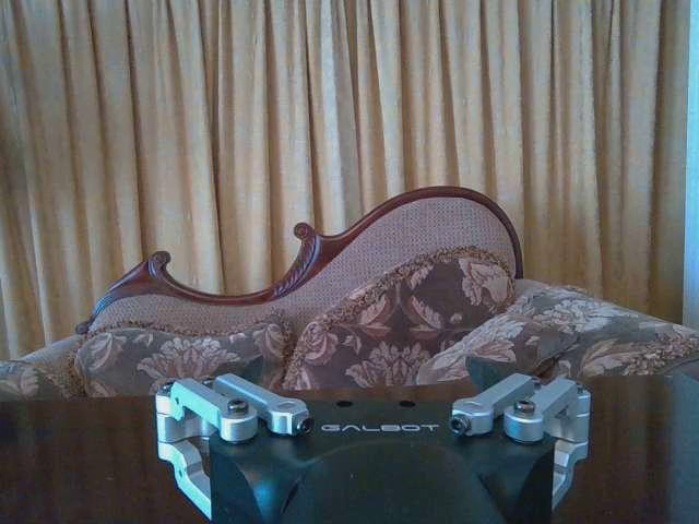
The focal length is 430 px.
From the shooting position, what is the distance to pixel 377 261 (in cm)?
155.1

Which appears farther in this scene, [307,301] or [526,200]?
[526,200]

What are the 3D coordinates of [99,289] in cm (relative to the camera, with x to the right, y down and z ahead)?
(-127.2, 12.8, 220.9)

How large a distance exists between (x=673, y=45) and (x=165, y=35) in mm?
2452

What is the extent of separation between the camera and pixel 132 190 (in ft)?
7.010

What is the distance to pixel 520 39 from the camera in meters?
2.058

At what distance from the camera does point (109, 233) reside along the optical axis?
2.176 metres

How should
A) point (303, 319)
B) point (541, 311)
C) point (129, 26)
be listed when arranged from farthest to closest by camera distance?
point (129, 26)
point (303, 319)
point (541, 311)

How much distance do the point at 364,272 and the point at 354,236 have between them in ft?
0.530

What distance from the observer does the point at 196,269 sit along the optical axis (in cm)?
218.7

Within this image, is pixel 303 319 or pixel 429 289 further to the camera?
pixel 303 319

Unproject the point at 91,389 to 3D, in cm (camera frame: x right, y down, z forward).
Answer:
(-80.3, 39.3, 134.3)

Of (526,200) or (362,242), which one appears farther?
(526,200)

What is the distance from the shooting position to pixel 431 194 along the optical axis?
62.71 inches

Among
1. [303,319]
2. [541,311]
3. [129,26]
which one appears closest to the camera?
[541,311]

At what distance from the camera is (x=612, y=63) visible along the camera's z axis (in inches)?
81.87

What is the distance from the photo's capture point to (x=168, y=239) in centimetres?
218.5

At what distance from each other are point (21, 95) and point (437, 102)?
2.053 meters

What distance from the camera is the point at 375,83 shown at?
209.5cm

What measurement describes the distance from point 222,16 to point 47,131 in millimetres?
1041

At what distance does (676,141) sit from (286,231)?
1981 millimetres

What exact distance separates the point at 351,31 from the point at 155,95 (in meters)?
1.013

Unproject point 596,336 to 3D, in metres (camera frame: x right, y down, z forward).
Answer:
(0.548, 0.155, 0.920)
